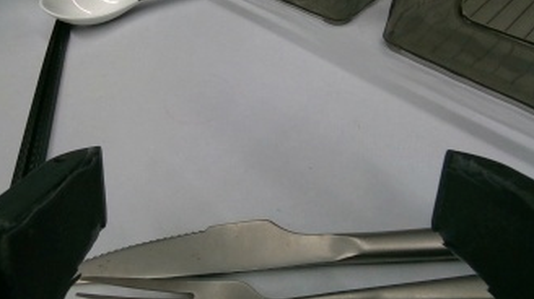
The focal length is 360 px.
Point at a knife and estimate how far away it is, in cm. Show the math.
Location: (246, 246)
Edges: (263, 219), (266, 268)
Span in pixels = √((266 − 263)² + (268 − 219)²) = 49 px
True span ≈ 1.9 cm
Depth = focal length × true span ÷ span in pixels = 360 × 1.9 ÷ 49 = 14.0 cm
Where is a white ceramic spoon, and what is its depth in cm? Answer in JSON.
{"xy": [82, 7], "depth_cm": 25.8}
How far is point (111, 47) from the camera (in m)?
0.241
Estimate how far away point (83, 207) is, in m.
0.075
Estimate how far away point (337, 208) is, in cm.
14.7
